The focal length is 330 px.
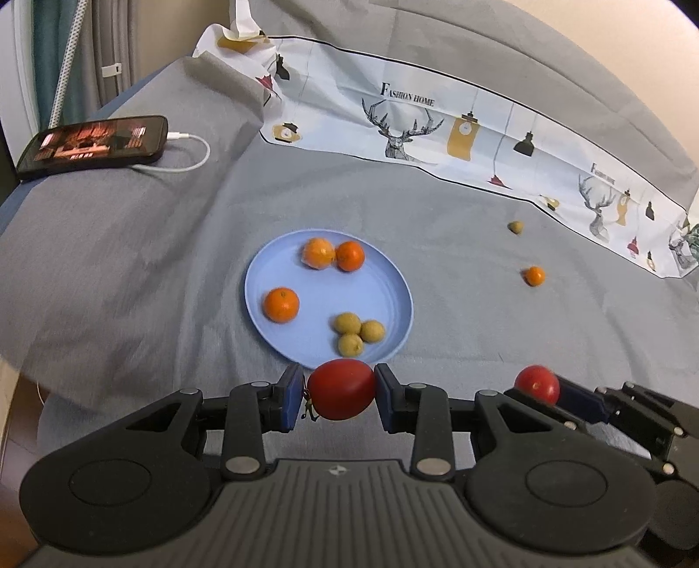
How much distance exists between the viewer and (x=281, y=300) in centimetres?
33.7

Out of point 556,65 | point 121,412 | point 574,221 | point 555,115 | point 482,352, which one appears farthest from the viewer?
point 574,221

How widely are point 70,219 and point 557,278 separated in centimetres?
72.2

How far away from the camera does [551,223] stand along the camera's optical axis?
62.3 centimetres

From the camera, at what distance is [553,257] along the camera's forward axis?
56.6 cm

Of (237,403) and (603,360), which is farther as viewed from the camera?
(603,360)

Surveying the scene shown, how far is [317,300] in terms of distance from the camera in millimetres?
379

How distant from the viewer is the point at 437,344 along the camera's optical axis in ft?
1.277

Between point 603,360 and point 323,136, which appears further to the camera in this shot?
point 323,136

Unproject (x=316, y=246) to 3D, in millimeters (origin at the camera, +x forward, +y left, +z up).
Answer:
(391, 30, 55)

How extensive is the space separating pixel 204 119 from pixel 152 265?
201mm

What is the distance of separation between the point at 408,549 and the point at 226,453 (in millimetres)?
43

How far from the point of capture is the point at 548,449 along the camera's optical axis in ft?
0.185

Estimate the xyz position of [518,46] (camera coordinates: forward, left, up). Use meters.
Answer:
(0.483, -0.392, 0.543)

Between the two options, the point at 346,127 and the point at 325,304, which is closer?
the point at 325,304

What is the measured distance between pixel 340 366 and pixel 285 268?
0.266 meters

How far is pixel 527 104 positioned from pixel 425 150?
0.286 m

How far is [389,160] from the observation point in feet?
1.965

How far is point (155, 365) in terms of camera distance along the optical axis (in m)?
0.253

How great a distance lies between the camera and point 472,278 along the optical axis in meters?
0.476

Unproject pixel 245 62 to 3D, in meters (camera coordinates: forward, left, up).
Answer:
(0.446, 0.167, 0.399)

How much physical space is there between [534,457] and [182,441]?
0.081 meters

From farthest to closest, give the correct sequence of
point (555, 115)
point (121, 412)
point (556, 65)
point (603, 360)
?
point (555, 115) > point (556, 65) > point (603, 360) > point (121, 412)
